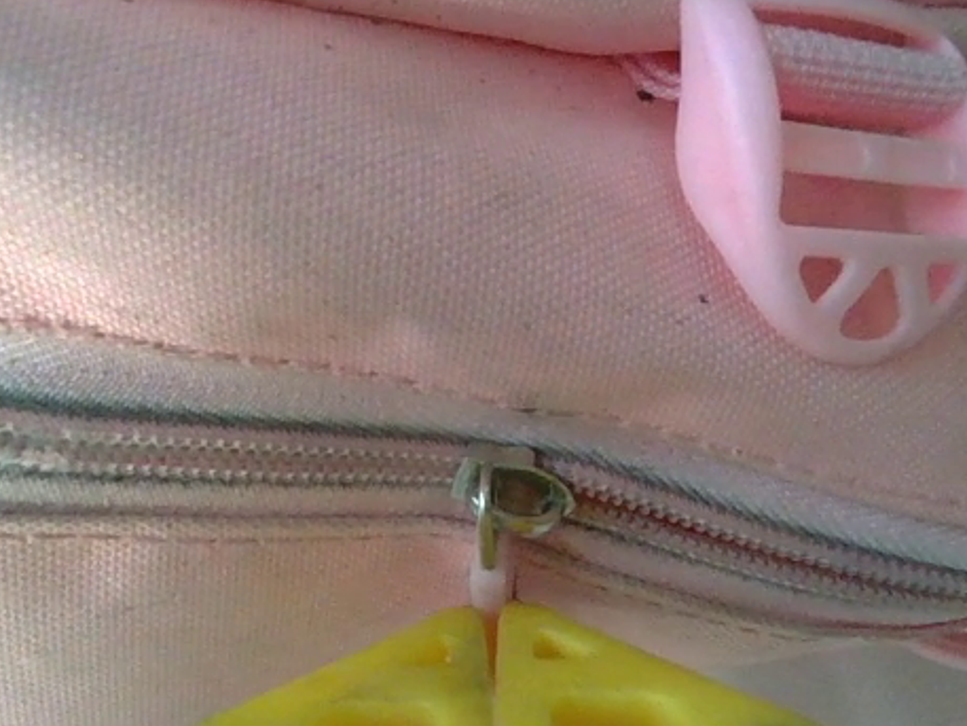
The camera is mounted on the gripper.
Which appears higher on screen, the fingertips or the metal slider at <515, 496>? the metal slider at <515, 496>
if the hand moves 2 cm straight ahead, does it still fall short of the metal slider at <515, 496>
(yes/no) no
